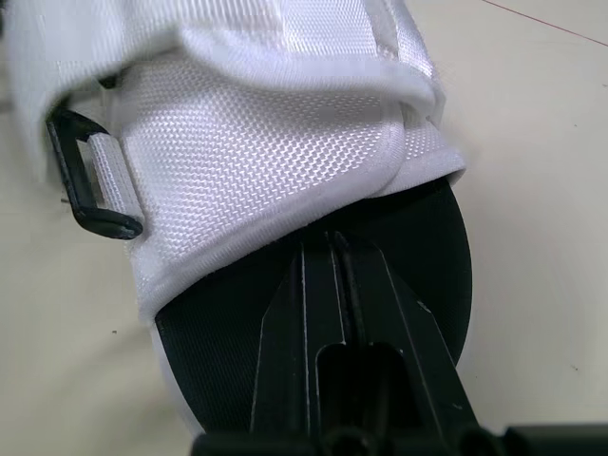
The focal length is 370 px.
1. what depth is point (282, 112) at
Use meters. Use a full sentence.
Judging by eye, point (282, 112) is 0.084 m from the camera.
2. what depth is point (360, 316) at
Use meters. Use a full sentence.
Judging by eye, point (360, 316) is 0.063 m from the camera.
3. what depth is point (155, 208) at
Use meters. Use a full sentence.
Judging by eye, point (155, 208) is 0.091 m from the camera.
4. what depth is point (148, 383) at
Use meters. Use a full sentence.
Judging by eye, point (148, 383) is 0.094 m from the camera.
